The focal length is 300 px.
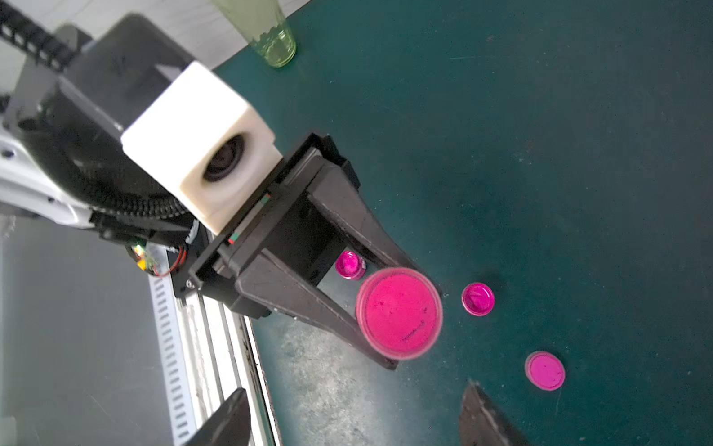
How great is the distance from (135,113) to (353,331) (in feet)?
0.347

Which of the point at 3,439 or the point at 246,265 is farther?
the point at 3,439

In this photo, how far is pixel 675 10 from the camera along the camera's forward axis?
380 millimetres

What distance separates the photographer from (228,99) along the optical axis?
8.5 centimetres

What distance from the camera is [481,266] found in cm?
35.8

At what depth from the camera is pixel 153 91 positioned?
0.282 feet

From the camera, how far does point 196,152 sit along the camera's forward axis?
0.083m

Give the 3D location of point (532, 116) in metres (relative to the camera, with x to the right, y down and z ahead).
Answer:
(0.220, -0.124, 0.391)

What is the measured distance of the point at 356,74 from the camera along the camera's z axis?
481 mm

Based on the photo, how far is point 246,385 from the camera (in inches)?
15.36

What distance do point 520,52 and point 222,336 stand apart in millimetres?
546

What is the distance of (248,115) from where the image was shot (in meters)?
0.095

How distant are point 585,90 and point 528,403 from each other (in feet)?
1.140

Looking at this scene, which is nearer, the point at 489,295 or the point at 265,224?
the point at 265,224

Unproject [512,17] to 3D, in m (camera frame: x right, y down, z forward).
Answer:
(0.216, -0.265, 0.436)

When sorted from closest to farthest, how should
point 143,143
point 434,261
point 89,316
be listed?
1. point 143,143
2. point 434,261
3. point 89,316

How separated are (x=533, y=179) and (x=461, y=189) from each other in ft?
0.270

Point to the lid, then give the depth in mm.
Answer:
(398,312), 116 mm
